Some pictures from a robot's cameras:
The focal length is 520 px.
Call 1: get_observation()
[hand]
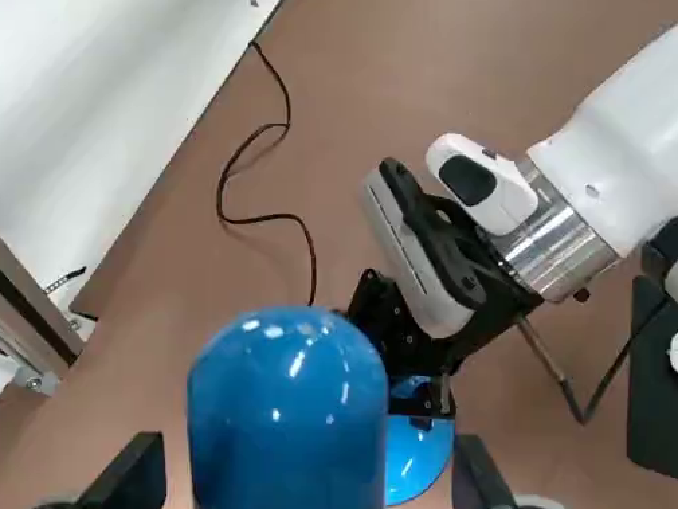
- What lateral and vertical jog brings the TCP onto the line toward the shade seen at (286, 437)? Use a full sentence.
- The planar move that aligns the end effector with the shade seen at (286, 437) is 3 mm left and 19 mm up.
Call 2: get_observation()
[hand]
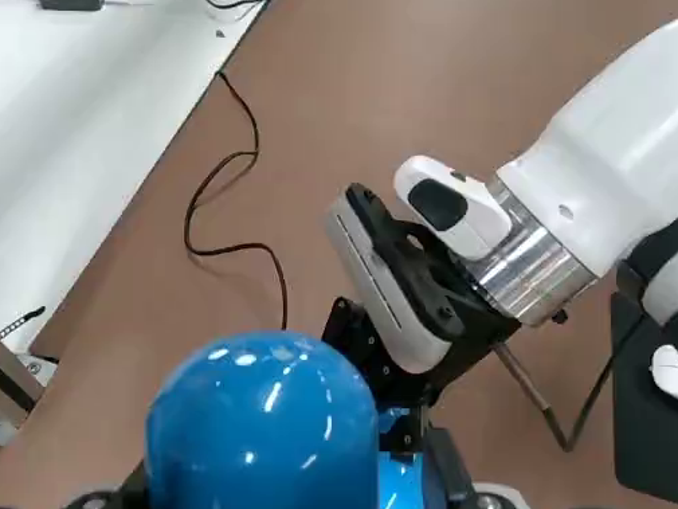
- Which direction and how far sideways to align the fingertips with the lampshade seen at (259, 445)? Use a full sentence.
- The horizontal offset in the image from the tool tip to the lampshade seen at (259, 445) is 7 mm left.
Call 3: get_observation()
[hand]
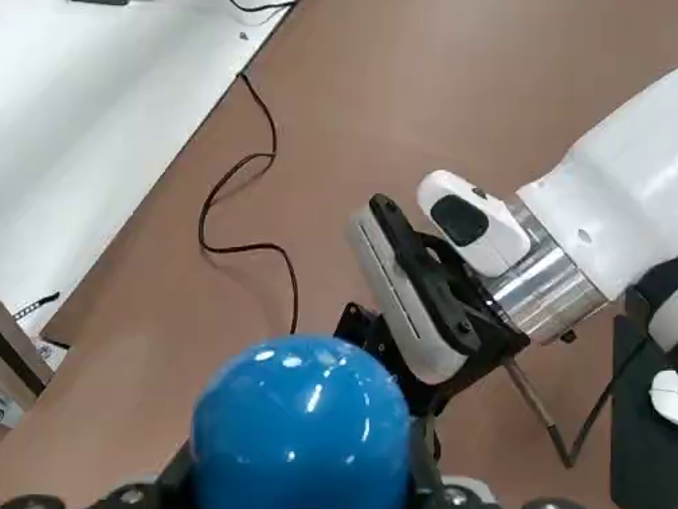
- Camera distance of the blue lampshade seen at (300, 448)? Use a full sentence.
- The range from the camera to the blue lampshade seen at (300, 448) is 108 mm.
